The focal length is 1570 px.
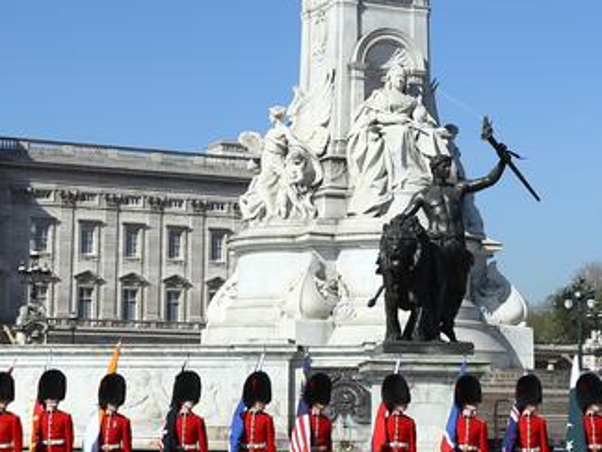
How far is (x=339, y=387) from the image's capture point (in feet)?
82.4

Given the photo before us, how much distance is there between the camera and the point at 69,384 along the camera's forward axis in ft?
92.4

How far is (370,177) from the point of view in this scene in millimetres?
39005

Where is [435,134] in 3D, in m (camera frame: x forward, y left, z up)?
(38.78, -3.35, 2.26)

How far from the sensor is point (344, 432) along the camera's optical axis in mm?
24895

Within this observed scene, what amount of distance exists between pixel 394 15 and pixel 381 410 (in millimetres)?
26692

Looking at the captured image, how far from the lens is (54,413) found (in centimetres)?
1651

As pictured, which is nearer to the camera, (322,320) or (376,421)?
(376,421)

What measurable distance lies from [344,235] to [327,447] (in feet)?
73.2

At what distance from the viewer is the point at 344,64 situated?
41.0 meters

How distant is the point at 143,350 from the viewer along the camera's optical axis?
27.2 meters

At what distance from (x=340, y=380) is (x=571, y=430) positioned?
876cm

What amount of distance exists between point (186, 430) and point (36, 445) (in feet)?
5.06

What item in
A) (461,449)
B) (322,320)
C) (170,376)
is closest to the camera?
(461,449)

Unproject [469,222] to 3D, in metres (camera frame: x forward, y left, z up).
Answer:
(40.46, -4.36, 0.10)

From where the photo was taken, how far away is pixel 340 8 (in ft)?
135

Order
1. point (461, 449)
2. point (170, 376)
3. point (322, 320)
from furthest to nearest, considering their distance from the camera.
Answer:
1. point (322, 320)
2. point (170, 376)
3. point (461, 449)

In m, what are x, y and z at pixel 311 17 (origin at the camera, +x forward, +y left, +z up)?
(42.75, -0.28, 5.69)

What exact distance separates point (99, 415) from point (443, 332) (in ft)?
23.9

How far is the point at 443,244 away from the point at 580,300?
3718 centimetres

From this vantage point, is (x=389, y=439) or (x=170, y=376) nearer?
(x=389, y=439)

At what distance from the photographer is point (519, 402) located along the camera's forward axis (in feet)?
54.9

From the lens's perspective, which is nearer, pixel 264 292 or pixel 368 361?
pixel 368 361
